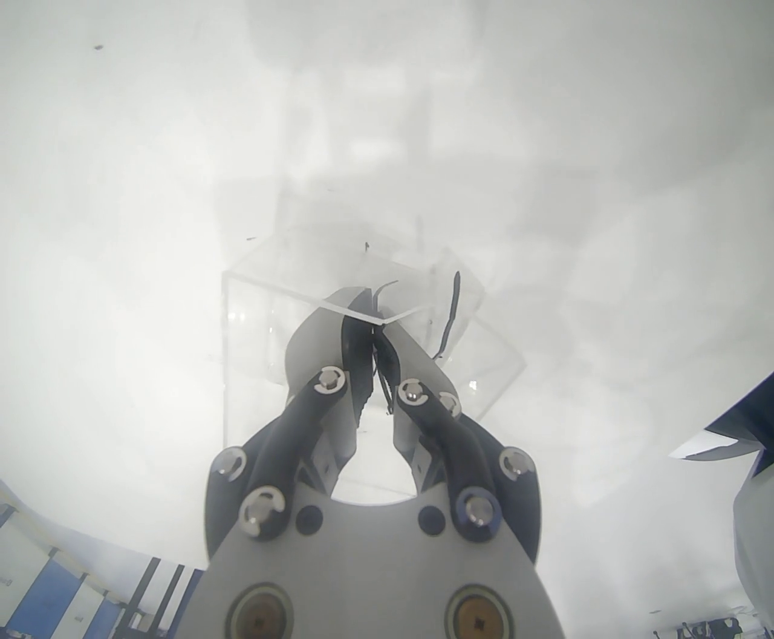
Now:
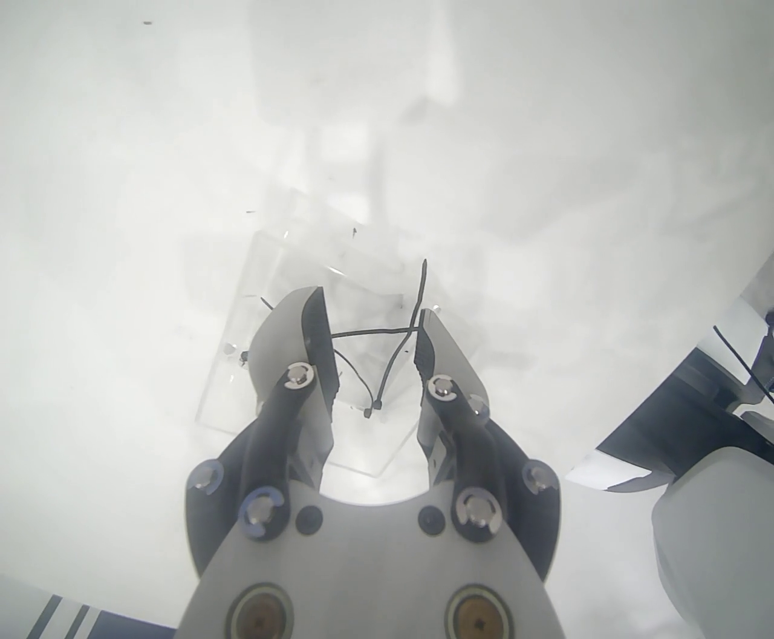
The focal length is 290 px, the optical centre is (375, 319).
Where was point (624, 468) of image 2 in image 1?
[707, 437]
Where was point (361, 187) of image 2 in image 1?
[372, 195]
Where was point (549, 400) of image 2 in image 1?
[620, 410]
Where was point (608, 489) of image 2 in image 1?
[687, 457]
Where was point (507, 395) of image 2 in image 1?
[567, 407]
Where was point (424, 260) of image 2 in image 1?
[457, 272]
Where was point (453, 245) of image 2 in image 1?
[493, 250]
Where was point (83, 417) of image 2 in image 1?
[150, 429]
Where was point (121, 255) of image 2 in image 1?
[144, 294]
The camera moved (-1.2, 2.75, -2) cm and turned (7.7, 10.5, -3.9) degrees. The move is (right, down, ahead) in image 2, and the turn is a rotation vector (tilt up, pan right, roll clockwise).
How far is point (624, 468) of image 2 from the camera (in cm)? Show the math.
Match in image 1: (707, 437)
Lens distortion: too large to triangulate
Depth by eye ≈ 71.2 cm
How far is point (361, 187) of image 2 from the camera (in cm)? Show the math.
Match in image 1: (372, 195)
Lens distortion: small
With the camera's turn undone = (372, 195) rotated by (-7.7, -10.5, 3.9) degrees = (326, 236)
Disparity in y = 236 - 187 = 49 px
Pixels from centre = 236 - 319 = -83 px
Depth = (focal length · move down - pixels from centre · move ahead) / disparity = (290 · 2.75 - (-83) · (-2)) / 49 = (797.5 - 166) / 49 = 631.5 / 49 = 12.9 cm
